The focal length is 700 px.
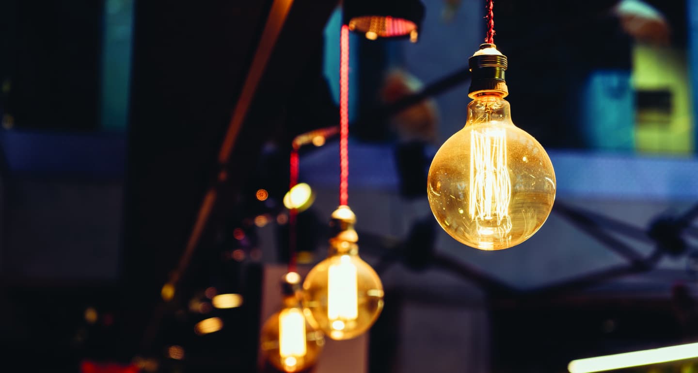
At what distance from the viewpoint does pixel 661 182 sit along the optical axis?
829cm

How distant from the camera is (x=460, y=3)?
7.79 m

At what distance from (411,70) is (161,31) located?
597cm

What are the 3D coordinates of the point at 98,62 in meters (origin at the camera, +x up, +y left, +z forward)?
(1.39, 2.80, 7.84)

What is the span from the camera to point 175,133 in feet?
9.34

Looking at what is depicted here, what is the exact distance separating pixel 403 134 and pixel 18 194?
413cm

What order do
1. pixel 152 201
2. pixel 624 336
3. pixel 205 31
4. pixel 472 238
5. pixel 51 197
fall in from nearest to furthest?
pixel 472 238 < pixel 205 31 < pixel 152 201 < pixel 51 197 < pixel 624 336

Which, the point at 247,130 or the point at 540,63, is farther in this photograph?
the point at 540,63

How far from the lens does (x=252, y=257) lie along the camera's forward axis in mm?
6273

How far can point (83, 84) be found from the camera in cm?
781

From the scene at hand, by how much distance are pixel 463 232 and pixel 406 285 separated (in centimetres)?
671

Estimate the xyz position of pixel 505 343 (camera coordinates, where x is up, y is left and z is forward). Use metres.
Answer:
(-1.86, -1.86, 8.33)

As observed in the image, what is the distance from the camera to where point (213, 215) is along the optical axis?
3.74 metres

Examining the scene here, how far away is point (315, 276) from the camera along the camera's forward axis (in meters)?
2.10

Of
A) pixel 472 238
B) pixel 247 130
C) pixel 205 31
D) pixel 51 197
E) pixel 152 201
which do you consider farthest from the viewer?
pixel 51 197

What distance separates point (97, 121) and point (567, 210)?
5.32 m

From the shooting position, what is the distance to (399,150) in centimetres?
477

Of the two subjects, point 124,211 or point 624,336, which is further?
point 624,336

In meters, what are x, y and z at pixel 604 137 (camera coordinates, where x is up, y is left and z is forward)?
(0.61, -3.14, 8.62)

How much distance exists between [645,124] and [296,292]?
683 cm

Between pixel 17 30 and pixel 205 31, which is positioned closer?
pixel 205 31

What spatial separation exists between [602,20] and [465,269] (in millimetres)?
2307

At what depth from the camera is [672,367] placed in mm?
6941
